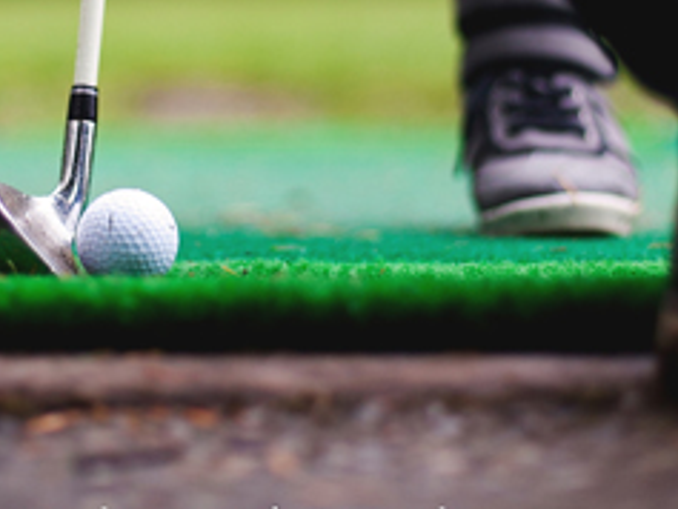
Give me the range from the camera to the golf iron clubhead at x=41, y=215. (in meters) Leave out the unit.

0.937

